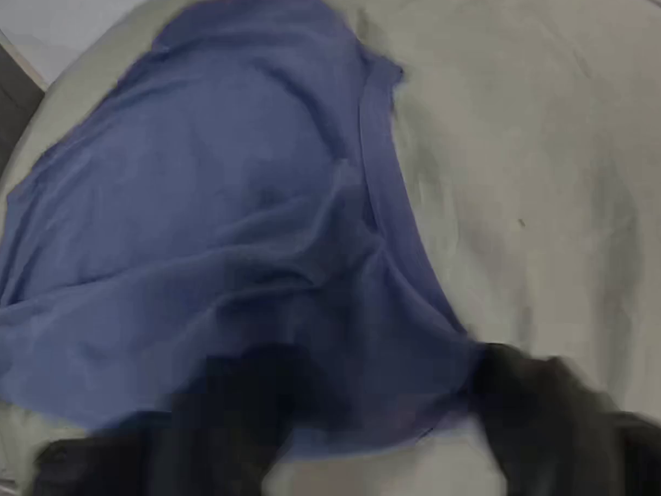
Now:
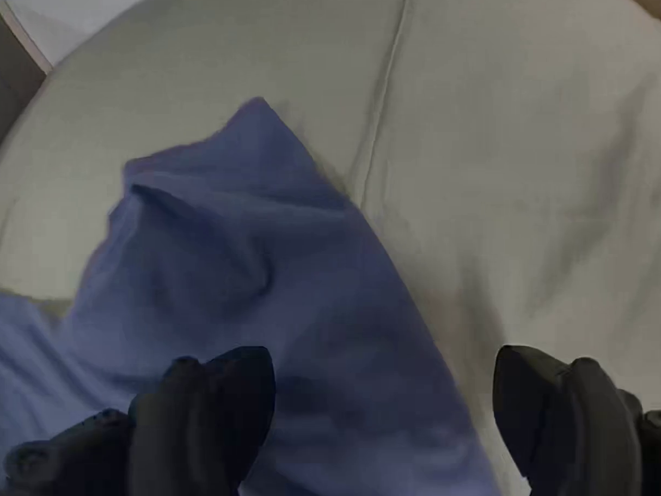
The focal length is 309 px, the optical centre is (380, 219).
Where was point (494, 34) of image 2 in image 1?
out of view
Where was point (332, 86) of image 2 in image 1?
out of view
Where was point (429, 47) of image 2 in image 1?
out of view
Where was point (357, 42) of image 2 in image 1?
out of view
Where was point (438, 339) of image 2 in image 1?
[341, 26]
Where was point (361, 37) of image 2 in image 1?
out of view
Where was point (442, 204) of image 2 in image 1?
out of view
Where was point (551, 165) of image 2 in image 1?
out of view
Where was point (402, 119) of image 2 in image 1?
out of view
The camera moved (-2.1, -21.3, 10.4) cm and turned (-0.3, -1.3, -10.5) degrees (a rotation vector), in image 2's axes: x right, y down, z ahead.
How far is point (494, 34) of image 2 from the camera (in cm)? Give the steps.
Match in image 1: out of view, so can't triangulate
Depth ≈ 21.1 cm
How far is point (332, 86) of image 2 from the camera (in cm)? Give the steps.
Match in image 1: out of view, so can't triangulate
Depth ≈ 19.6 cm
